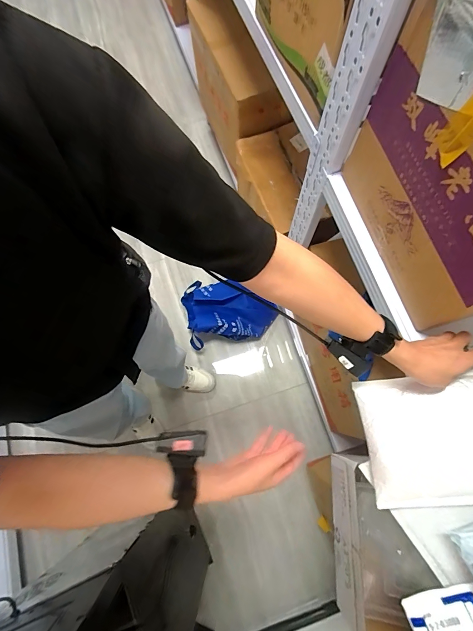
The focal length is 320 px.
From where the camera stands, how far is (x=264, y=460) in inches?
18.08

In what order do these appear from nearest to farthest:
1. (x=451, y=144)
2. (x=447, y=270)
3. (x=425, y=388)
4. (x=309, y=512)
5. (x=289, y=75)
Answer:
(x=451, y=144), (x=447, y=270), (x=425, y=388), (x=289, y=75), (x=309, y=512)

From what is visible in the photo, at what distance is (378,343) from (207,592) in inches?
52.80

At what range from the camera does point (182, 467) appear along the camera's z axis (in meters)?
0.430

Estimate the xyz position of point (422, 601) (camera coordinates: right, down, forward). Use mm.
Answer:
(264, 407, 448)

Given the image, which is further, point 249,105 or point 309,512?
point 309,512

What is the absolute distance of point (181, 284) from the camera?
62.75 inches

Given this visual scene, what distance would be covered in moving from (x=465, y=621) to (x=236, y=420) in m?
1.070

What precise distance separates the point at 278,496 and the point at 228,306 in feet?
2.912

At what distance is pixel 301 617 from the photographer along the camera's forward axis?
1147mm

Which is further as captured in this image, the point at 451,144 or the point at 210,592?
the point at 210,592

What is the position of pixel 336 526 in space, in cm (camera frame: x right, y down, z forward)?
(22.9, 48.1, 71.9)

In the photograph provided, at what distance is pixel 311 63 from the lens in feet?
2.015

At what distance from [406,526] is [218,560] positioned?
1044 millimetres

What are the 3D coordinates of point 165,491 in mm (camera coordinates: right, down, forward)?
(-91, 224, 403)

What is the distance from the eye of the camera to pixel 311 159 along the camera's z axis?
0.730m

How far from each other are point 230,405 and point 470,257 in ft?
3.957

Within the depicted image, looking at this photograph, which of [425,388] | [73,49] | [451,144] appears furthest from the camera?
[425,388]

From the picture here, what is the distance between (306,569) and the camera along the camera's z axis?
1.263 meters

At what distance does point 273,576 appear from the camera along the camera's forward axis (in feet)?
4.076

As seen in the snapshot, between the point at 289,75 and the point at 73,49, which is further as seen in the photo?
the point at 289,75

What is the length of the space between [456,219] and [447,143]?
92 millimetres

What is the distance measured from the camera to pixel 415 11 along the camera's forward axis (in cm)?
39.1
